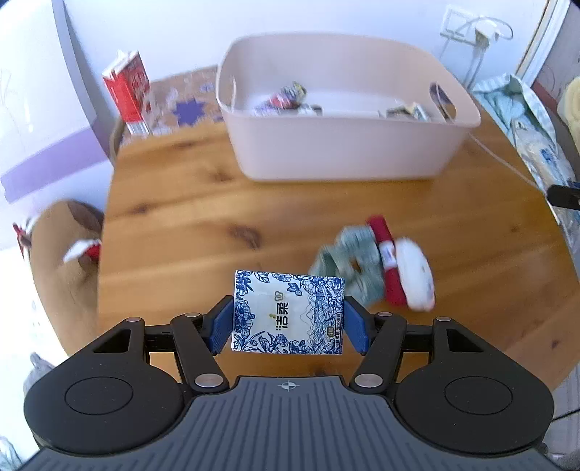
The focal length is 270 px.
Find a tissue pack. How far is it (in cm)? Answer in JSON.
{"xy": [288, 313], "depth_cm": 12.6}
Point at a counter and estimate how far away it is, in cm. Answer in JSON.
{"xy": [181, 202], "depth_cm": 28.8}
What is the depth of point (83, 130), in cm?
41.3
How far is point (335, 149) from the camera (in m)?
0.25
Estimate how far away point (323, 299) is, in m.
0.13
